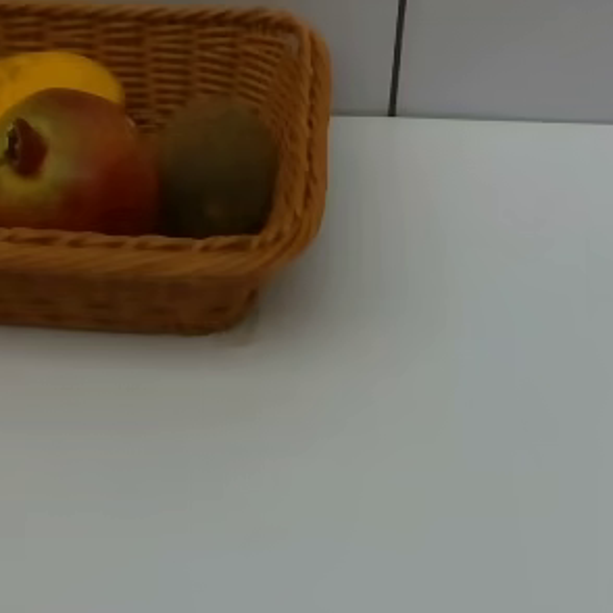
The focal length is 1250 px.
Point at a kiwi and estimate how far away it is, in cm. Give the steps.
Pixel: (215, 146)
Endpoints: (159, 167), (276, 167)
Span in pixels = 276 - 159 = 117 px
Physical span ≈ 5.2 cm
Distance from the camera = focal length × physical span / span in pixels = 1250 × 5.2 / 117 = 55.6 cm
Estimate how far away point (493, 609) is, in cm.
46.1
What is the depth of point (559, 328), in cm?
56.8
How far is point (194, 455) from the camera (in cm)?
51.0
